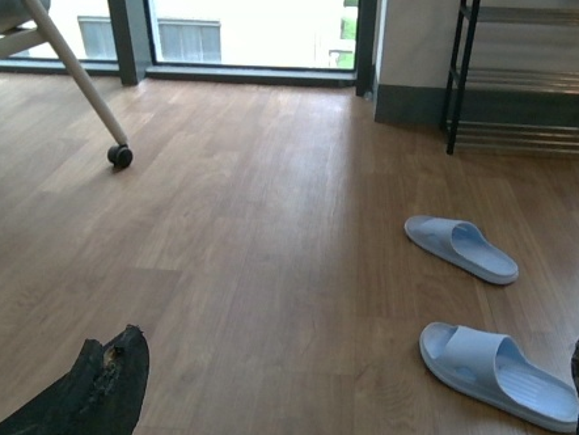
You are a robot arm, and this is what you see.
the surface at (80, 246) depth (from camera): 3.4 feet
distance camera to the surface at (278, 77): 6.4 feet
true distance the surface at (80, 246) to the surface at (224, 140): 1.9 feet
dist the surface at (232, 395) to the surface at (278, 77): 4.8 feet
the surface at (157, 112) distance from lens: 5.6 feet
true distance the surface at (8, 167) to the surface at (155, 299): 2.4 feet
camera-to-surface at (232, 395) distance: 2.3 feet
depth at the surface at (8, 167): 4.5 feet
